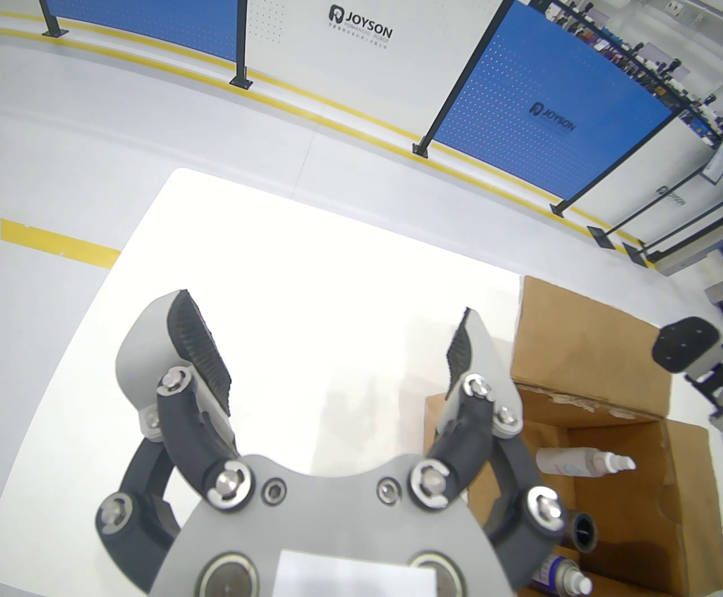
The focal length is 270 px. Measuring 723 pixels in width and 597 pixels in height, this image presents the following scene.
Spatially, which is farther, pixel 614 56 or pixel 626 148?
pixel 626 148

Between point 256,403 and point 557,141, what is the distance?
277.0 centimetres

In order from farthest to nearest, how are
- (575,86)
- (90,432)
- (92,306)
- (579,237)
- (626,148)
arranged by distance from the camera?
(579,237) → (626,148) → (575,86) → (92,306) → (90,432)

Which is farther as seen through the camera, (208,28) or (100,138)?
(208,28)

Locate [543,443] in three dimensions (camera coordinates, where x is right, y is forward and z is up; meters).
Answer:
(0.349, 0.447, -0.246)

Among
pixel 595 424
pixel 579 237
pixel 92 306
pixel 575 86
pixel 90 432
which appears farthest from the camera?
pixel 579 237

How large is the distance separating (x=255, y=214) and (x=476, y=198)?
219.7cm

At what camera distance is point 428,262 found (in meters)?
0.548

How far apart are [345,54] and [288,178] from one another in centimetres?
98.9

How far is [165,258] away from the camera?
1.306 ft

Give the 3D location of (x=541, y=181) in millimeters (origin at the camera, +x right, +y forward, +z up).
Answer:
(1755, 2287, 1052)

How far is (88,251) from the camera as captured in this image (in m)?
1.133

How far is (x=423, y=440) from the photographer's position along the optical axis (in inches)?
15.48

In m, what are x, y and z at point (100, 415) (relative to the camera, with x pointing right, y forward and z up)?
(-0.283, 0.298, -0.134)

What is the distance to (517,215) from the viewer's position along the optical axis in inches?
87.87

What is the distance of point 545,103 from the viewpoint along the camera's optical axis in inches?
69.73

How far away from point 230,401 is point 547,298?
0.407 meters

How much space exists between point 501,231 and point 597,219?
1.388 meters

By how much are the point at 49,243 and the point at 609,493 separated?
75.86 inches

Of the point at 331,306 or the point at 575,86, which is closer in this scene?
the point at 331,306

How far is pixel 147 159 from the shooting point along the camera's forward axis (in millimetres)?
1420

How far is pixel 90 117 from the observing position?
1434 millimetres

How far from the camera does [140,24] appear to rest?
1.666 metres
